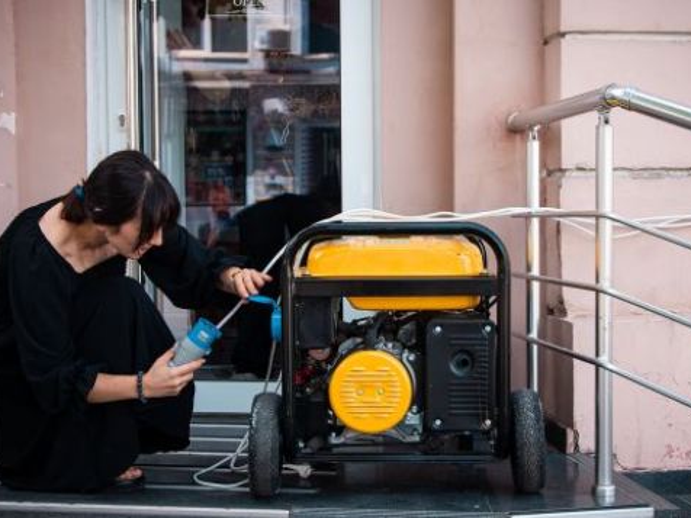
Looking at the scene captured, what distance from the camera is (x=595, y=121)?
422cm

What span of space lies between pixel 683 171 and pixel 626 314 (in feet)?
1.99

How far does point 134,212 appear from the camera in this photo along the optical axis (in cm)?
312

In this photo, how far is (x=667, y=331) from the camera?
4193 mm

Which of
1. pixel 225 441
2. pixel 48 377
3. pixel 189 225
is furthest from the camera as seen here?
pixel 189 225

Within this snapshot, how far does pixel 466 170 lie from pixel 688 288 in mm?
991

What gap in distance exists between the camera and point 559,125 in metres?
4.25

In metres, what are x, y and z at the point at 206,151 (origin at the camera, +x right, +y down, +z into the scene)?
(-0.63, -0.49, 5.08)

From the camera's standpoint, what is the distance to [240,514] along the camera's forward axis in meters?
3.20

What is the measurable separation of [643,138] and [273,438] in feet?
6.52

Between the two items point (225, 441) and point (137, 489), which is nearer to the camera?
point (137, 489)

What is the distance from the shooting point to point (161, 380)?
3251mm

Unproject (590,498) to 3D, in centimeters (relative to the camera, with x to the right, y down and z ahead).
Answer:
(75, 73, 336)

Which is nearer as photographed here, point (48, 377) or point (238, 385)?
point (48, 377)

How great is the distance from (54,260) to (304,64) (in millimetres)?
1996

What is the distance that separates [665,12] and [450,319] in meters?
1.84

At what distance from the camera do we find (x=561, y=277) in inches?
166

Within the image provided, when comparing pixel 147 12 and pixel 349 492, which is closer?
pixel 349 492

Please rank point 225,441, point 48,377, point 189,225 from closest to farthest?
point 48,377, point 225,441, point 189,225

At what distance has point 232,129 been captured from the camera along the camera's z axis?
5068 mm

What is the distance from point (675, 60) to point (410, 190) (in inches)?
46.8

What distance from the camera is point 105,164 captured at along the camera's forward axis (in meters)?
3.15

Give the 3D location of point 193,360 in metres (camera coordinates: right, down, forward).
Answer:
(-0.45, 0.30, 3.30)
